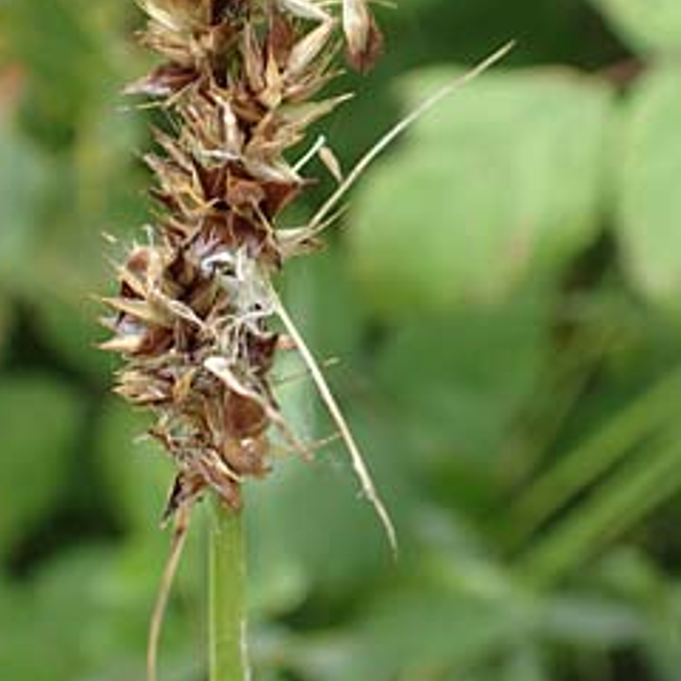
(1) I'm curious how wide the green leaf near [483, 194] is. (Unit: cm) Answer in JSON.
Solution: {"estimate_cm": 2.9}
